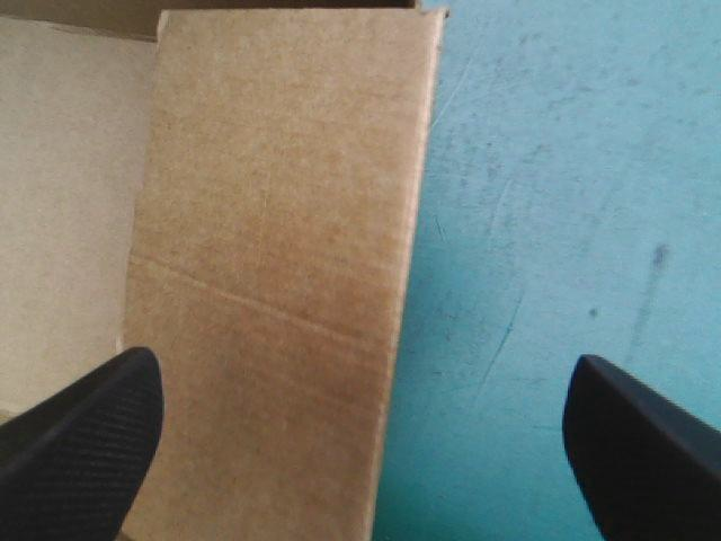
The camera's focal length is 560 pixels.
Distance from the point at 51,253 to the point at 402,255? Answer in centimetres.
19.2
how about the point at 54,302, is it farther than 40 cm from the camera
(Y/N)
N.
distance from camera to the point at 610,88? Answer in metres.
0.245
